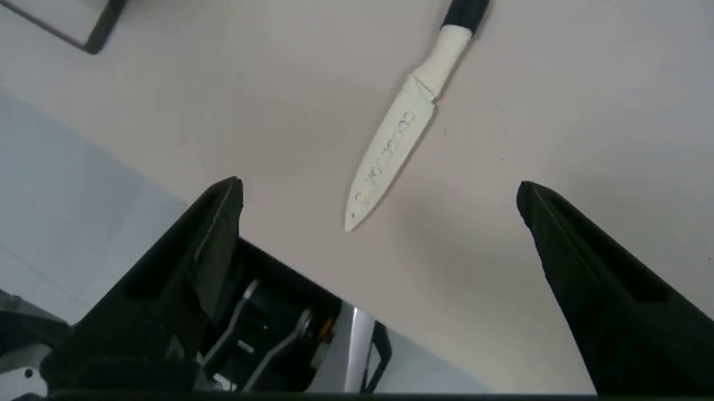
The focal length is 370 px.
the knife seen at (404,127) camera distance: 24.6 centimeters
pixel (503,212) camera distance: 23.9 centimeters
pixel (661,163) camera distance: 22.6 centimeters
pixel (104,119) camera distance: 29.3 centimeters
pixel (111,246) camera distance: 145.8 centimeters
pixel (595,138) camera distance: 23.2 centimeters
